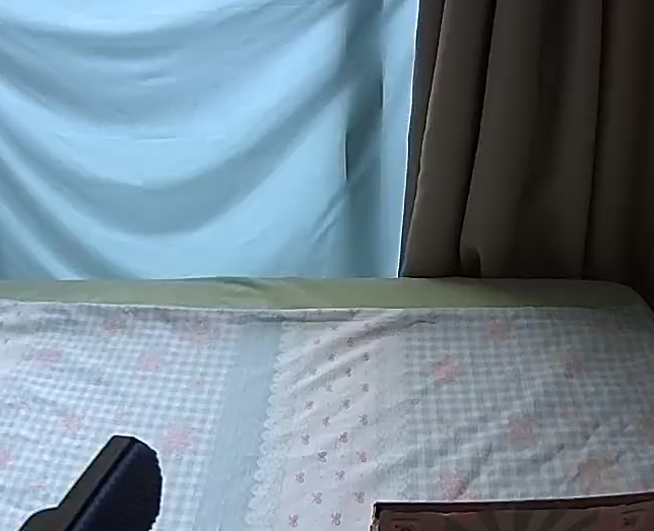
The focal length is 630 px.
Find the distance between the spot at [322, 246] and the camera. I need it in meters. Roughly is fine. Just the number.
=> 1.28
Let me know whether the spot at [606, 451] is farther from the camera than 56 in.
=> No
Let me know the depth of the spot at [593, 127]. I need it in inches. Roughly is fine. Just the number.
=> 36
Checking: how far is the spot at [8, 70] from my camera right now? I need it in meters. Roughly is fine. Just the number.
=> 1.13
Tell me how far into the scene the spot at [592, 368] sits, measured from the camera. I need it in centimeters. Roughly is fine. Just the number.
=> 80
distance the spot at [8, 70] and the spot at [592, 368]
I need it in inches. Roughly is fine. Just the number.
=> 48
